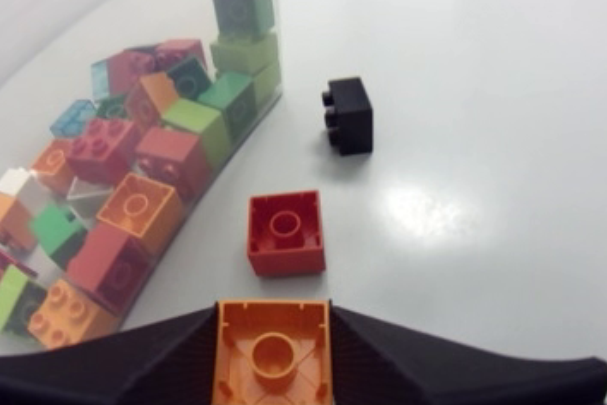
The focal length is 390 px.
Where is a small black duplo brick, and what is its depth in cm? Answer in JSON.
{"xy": [350, 114], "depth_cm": 18.9}
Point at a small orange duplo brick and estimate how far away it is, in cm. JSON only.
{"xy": [273, 356], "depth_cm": 9.9}
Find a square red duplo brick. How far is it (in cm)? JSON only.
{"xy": [287, 232], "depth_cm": 17.4}
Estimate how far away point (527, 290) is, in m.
0.146
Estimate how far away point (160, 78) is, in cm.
14.7
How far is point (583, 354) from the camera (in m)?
0.121
